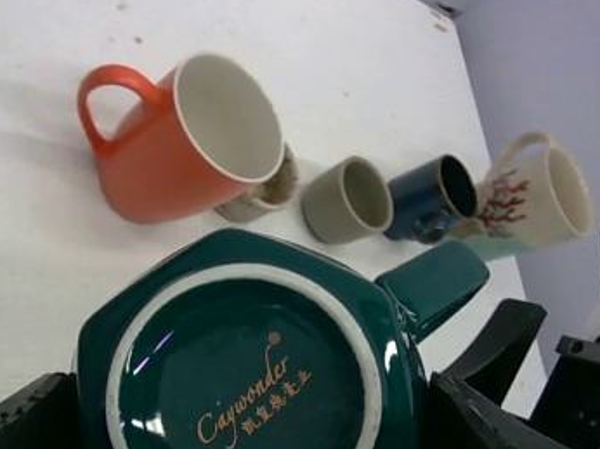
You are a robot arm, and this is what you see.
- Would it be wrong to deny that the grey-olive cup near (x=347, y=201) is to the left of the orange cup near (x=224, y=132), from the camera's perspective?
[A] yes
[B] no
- [B]
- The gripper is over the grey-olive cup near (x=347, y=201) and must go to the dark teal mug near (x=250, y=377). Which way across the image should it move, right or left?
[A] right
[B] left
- [B]
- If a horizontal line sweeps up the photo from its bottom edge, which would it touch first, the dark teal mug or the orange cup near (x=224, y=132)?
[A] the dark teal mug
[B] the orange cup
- [A]
